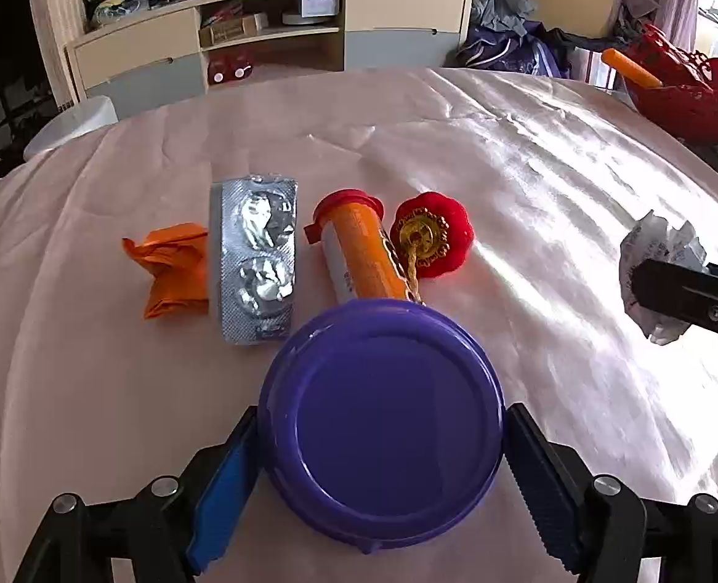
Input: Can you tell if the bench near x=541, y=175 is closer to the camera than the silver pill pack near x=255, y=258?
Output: No.
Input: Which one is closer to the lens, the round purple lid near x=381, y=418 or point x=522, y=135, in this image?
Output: round purple lid near x=381, y=418
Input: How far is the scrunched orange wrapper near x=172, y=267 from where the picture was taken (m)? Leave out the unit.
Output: 0.145
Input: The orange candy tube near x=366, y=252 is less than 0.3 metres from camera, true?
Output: Yes.
